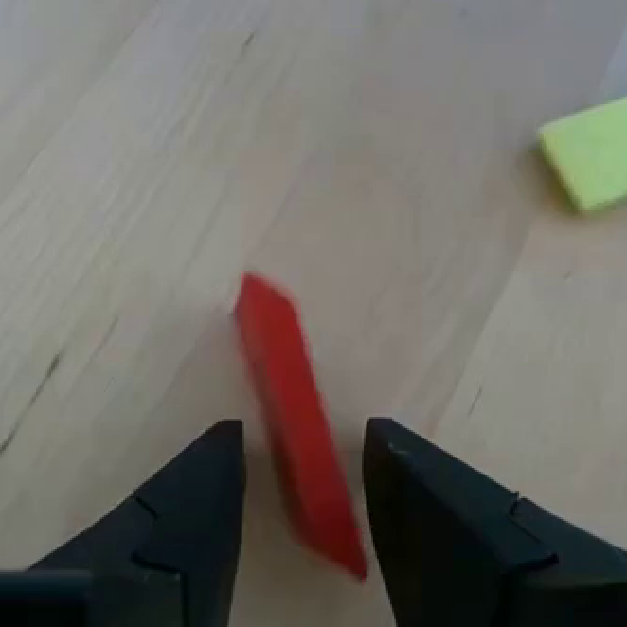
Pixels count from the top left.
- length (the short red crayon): 5.2 centimetres
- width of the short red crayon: 1.1 centimetres
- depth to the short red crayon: 9.7 centimetres
